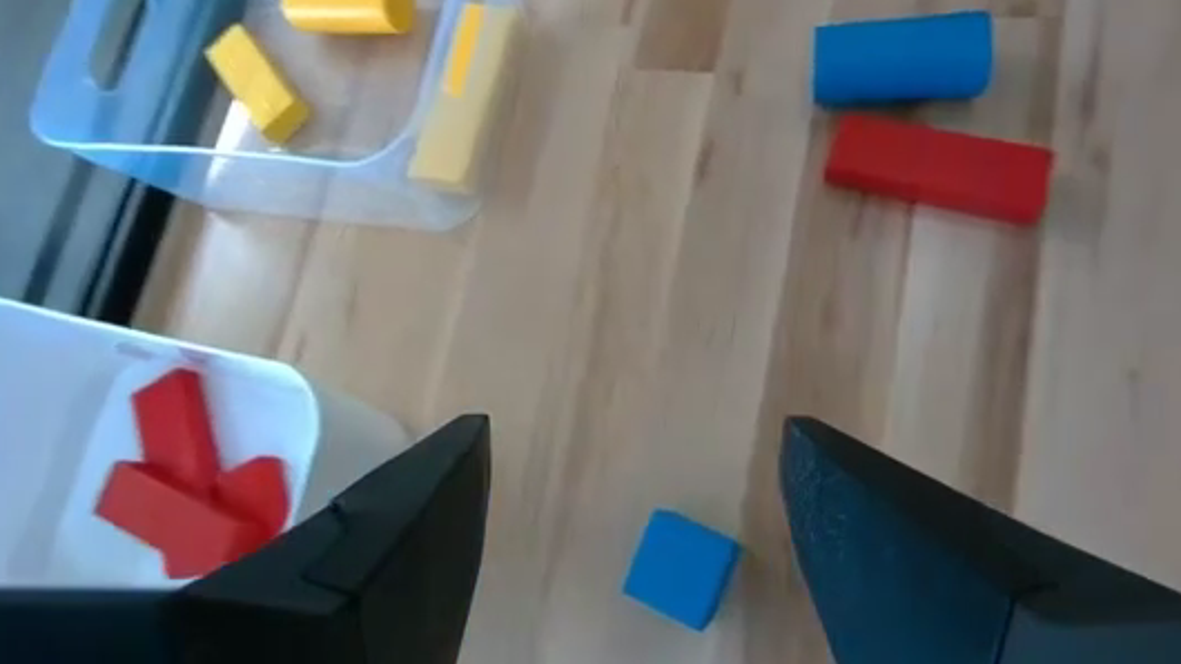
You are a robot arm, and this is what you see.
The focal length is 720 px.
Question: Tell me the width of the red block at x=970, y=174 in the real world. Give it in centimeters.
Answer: 2.7

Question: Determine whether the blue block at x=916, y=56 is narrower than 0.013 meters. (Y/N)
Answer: N

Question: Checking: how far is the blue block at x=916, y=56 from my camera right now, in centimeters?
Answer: 26.7

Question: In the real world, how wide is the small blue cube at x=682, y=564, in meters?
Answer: 0.030

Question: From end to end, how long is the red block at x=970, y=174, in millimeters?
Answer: 76

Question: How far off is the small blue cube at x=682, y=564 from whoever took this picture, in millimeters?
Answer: 240

